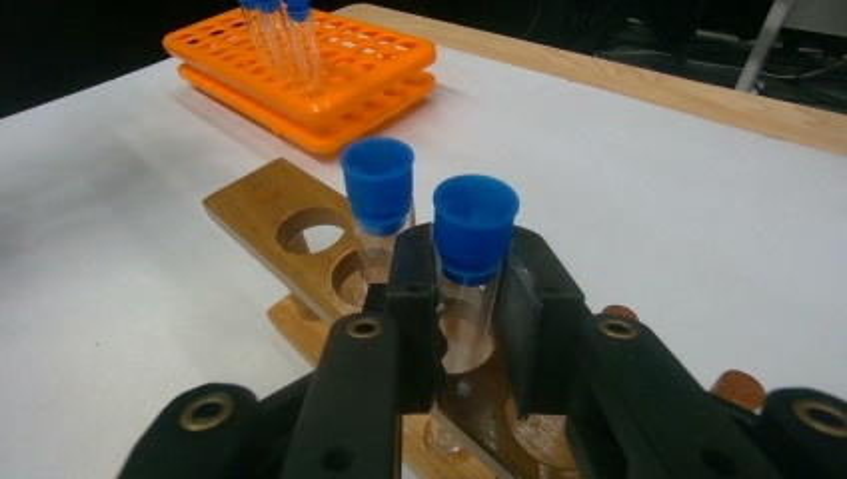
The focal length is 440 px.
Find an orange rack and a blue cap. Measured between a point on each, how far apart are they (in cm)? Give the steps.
Orange rack: pixel (374, 58), depth ≈ 32.4 cm
Blue cap: pixel (474, 200), depth ≈ 7.9 cm
Difference in the image plane ≈ 13.7 cm
Depth difference = 32.4 - 7.9 = 24.5 cm
Distance = √(difference in the image plane² + depth difference²) = √(13.7² + 24.5²) = 28.1 cm
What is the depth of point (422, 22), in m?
0.55
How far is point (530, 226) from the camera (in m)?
0.25
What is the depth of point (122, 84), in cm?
44.7
